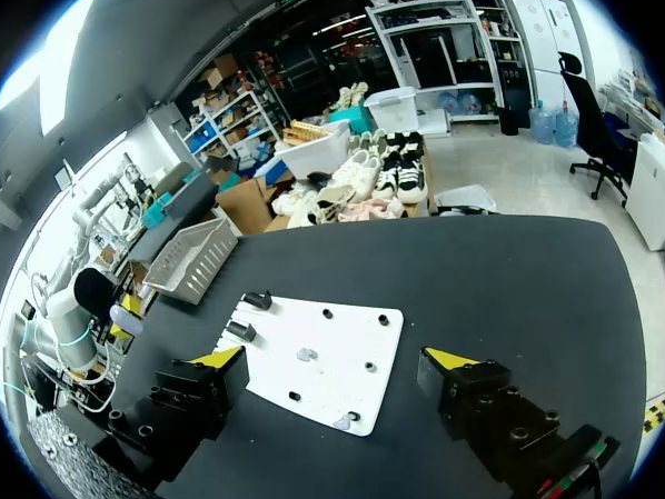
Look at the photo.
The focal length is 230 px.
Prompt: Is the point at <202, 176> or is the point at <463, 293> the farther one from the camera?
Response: point at <202, 176>

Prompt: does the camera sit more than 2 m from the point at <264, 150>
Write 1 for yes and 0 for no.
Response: 1

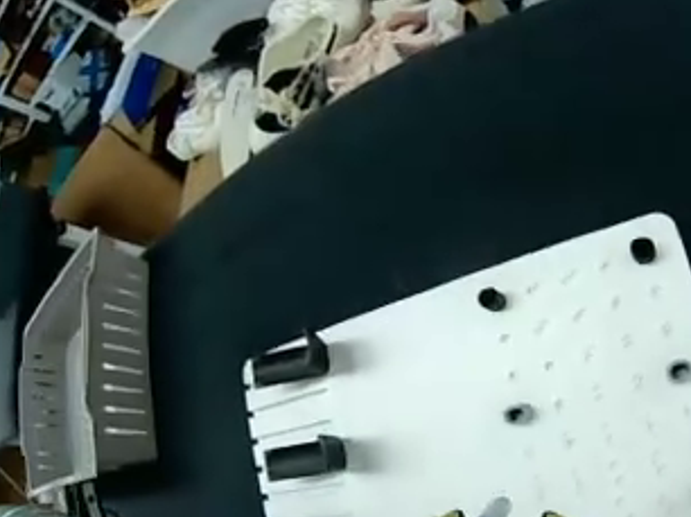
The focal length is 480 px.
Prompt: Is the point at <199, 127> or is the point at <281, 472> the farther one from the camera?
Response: point at <199, 127>

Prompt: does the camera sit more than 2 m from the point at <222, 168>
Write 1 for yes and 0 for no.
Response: 0

